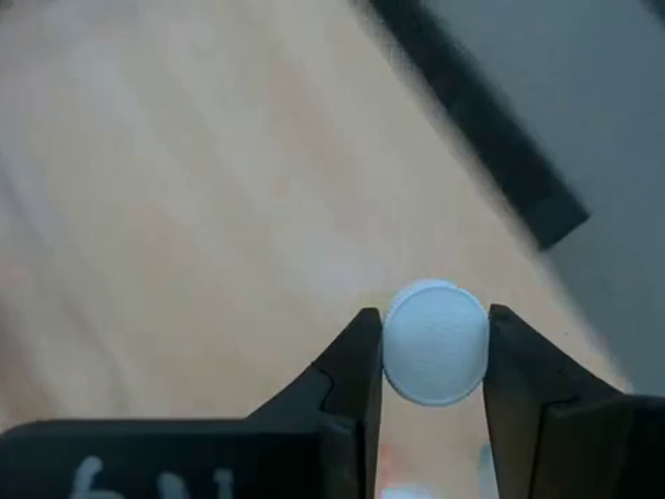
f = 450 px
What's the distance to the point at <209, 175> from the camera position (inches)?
around 10.2 in
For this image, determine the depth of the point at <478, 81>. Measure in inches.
around 41.7 in
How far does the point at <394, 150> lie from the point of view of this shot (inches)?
around 10.4 in
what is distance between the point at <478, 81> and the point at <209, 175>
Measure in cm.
around 97.6 cm
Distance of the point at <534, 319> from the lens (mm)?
around 242 mm
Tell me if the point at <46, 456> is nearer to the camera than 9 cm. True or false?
true
